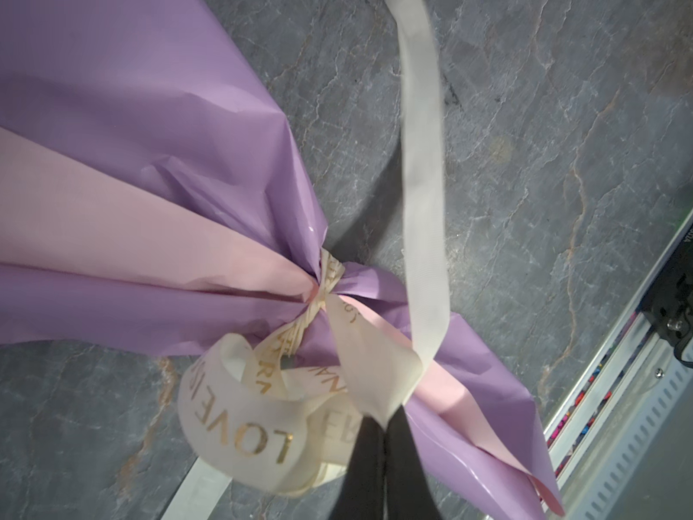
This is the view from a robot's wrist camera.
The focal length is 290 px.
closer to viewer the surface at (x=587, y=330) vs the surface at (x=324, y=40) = surface at (x=324, y=40)
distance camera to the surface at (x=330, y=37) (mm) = 180
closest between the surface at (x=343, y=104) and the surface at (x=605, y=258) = surface at (x=343, y=104)
